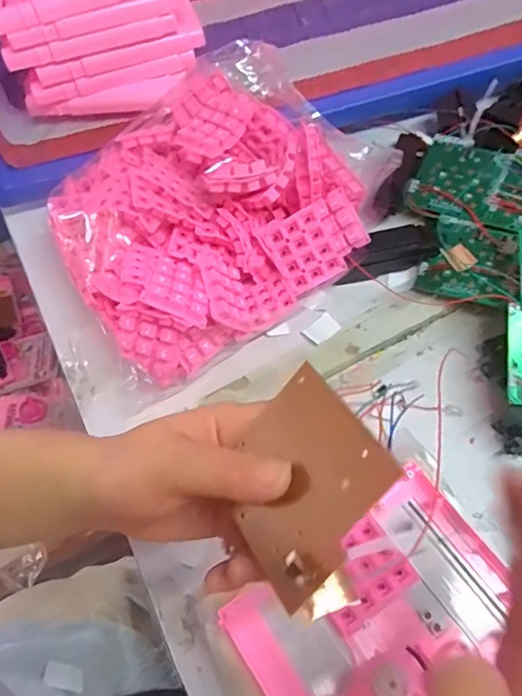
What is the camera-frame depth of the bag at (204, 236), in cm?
44.1
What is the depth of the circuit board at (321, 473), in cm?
21.1
